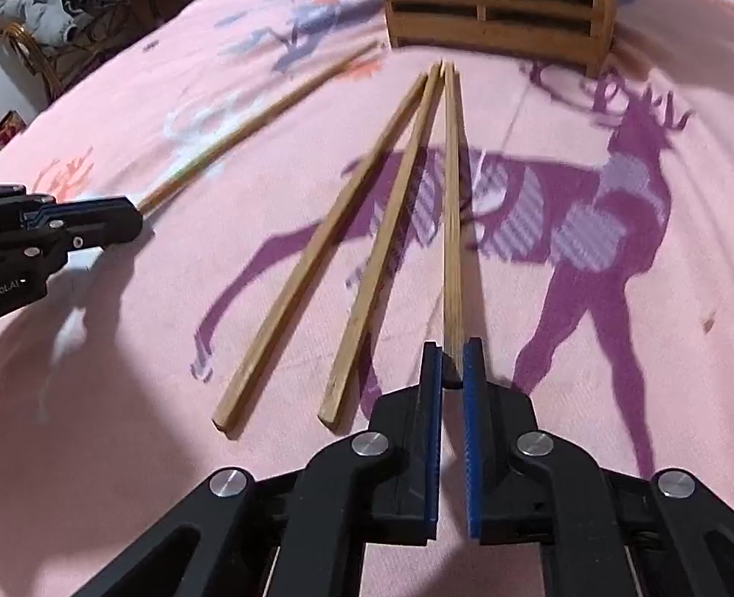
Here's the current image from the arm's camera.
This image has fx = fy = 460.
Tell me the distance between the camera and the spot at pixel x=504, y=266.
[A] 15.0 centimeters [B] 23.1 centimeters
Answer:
A
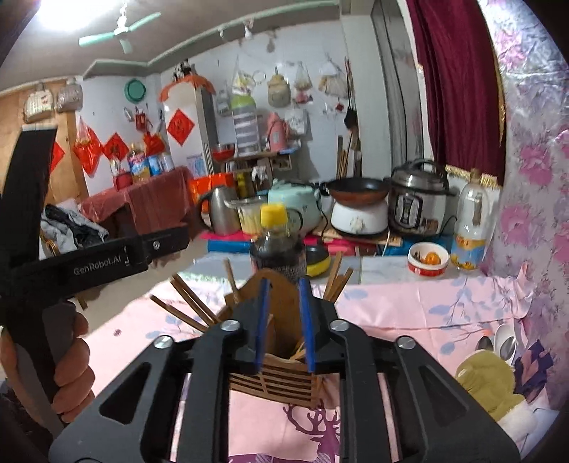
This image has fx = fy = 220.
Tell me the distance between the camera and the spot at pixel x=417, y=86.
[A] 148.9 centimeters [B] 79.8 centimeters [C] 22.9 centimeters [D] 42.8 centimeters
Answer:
A
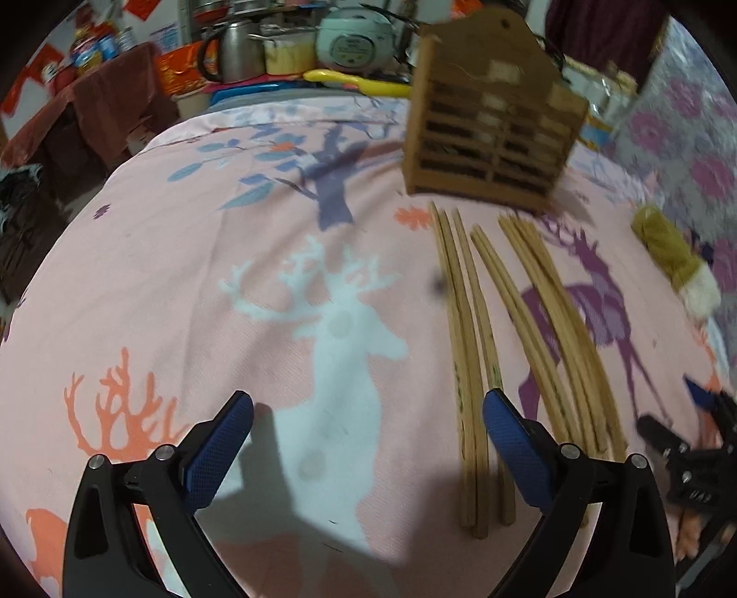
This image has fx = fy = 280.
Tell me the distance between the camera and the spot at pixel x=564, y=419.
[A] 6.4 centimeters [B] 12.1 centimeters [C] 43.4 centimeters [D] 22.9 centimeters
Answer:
B
